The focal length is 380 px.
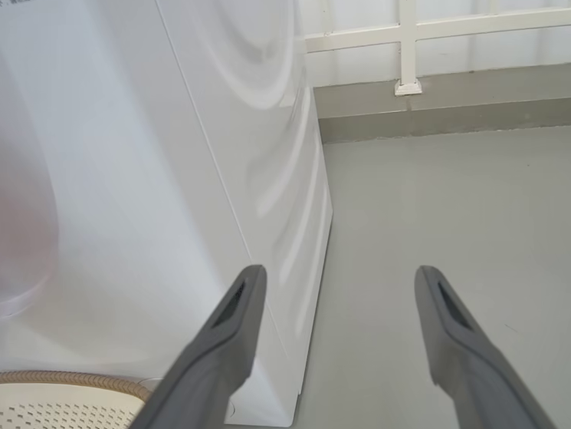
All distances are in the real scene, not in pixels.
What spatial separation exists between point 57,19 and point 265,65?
0.246 meters

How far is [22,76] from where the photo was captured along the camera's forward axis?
213mm

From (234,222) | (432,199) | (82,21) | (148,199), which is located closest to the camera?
(82,21)

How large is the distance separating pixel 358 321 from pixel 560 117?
76.2cm

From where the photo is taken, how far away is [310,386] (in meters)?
0.478

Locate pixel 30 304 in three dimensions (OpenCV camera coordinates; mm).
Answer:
(-226, 80, 350)

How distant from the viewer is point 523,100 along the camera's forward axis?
883 millimetres

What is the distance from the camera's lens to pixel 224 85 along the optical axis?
314mm

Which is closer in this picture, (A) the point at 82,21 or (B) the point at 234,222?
(A) the point at 82,21

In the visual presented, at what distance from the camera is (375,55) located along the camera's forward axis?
109.7 centimetres

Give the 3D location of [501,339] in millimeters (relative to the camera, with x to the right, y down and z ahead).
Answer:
(290, 168, 465)

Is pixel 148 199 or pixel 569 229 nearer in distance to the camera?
pixel 148 199

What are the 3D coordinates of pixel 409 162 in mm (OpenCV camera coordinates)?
(298, -126, 896)

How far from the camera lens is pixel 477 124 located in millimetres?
930

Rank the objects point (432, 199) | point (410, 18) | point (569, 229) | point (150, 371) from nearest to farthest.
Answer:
point (150, 371)
point (569, 229)
point (432, 199)
point (410, 18)

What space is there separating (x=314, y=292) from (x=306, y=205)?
13.3 cm

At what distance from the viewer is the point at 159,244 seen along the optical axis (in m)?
0.269

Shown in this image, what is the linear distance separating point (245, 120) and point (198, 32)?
8.9 cm

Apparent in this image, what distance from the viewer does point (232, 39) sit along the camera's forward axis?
0.332m

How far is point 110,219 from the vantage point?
264 mm

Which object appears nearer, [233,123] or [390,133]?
[233,123]

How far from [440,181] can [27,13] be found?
30.00 inches

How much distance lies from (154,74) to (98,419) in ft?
1.322
